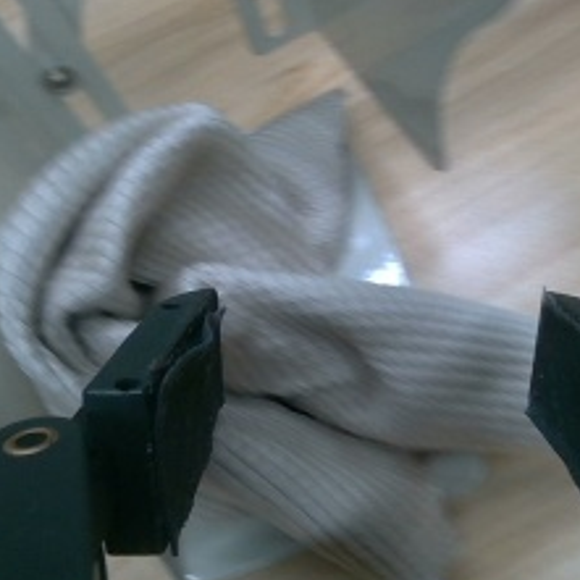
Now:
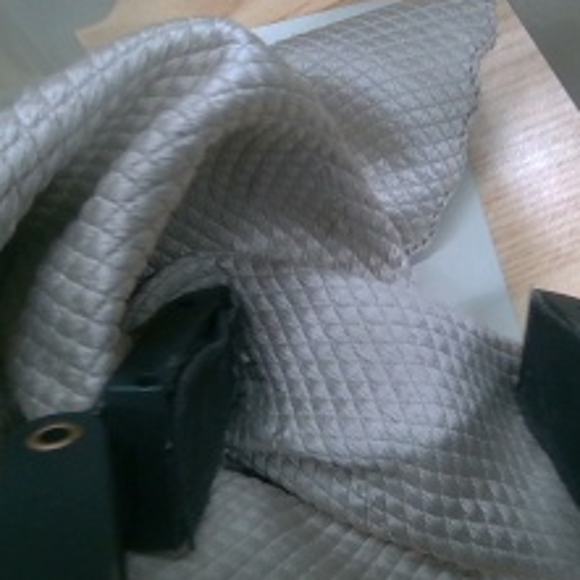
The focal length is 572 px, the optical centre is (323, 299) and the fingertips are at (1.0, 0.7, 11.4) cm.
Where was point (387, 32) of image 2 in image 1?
[280, 135]
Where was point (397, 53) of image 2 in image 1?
[292, 148]
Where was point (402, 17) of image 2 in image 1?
[287, 123]
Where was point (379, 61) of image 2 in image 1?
[283, 154]
